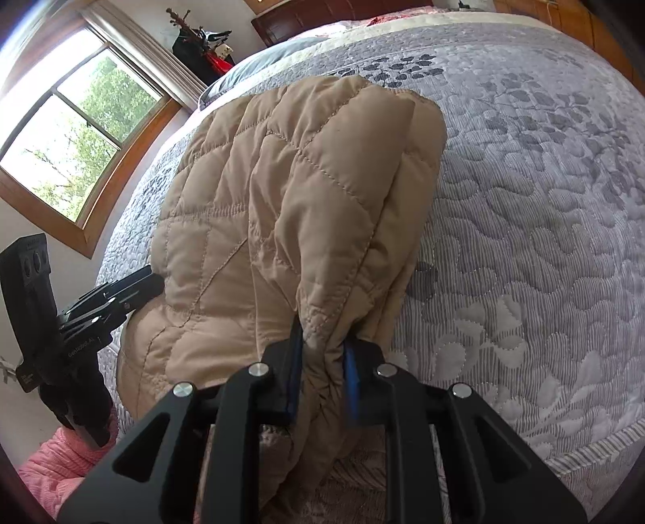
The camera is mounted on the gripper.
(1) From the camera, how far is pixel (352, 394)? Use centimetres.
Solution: 7.2 centimetres.
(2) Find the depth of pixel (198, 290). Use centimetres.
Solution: 14.1 centimetres.
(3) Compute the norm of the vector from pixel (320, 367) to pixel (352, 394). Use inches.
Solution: 1.1 inches.
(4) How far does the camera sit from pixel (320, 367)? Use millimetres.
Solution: 97 millimetres.
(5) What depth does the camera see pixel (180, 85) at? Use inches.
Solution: 57.0 inches.
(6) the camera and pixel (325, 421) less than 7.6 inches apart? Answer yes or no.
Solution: Yes.
